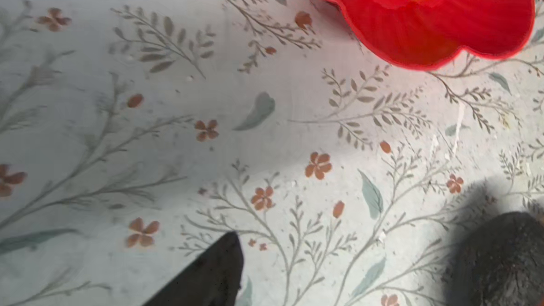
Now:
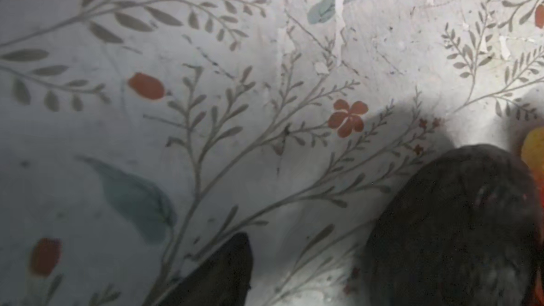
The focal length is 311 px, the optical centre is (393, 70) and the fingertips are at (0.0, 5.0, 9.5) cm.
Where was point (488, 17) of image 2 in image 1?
[521, 151]
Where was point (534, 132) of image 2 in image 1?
[543, 218]
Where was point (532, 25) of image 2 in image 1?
[543, 160]
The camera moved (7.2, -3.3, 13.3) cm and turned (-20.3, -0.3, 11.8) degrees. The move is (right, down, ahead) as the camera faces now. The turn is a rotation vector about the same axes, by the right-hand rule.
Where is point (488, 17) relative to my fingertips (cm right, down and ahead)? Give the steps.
In image 1: (521, 151)
Lens distortion: small
Without the rotation = (521, 151) rotated by (20.3, 0.3, -11.8) degrees = (524, 12)
Disparity in x = 524 − 488 = 36 px
Pixels from centre = 524 − 393 = 131 px
Depth = (focal length × move right − pixels from centre × move ahead) ÷ disparity = (311 × 7.2 − 131 × 13.3) ÷ 36 = (2239.2 − 1742.3) ÷ 36 = 496.9 ÷ 36 = 13.8 cm
Right of the camera ≈ 4.3 cm
Down from the camera ≈ -2.2 cm
From the fingertips = (right, down, depth) − fingertips = (4.3, -2.2, 13.8) − (0.0, 5.0, 9.5) = (4.3, -7.2, 4.3) cm
If I closed now, would that point be between the fingertips? no
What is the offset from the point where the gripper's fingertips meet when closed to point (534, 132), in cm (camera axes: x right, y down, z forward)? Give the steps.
In image 1: (543, 218)
Lens distortion: small, but non-square pixels can throw off triangulation
Depth ≈ 13.4 cm
Right of the camera ≈ 6.1 cm
Down from the camera ≈ 2.5 cm
From the fingertips = (right, down, depth) − fingertips = (6.1, 2.5, 13.4) − (0.0, 5.0, 9.5) = (6.1, -2.5, 3.9) cm
If I closed now, would that point be between the fingertips? no
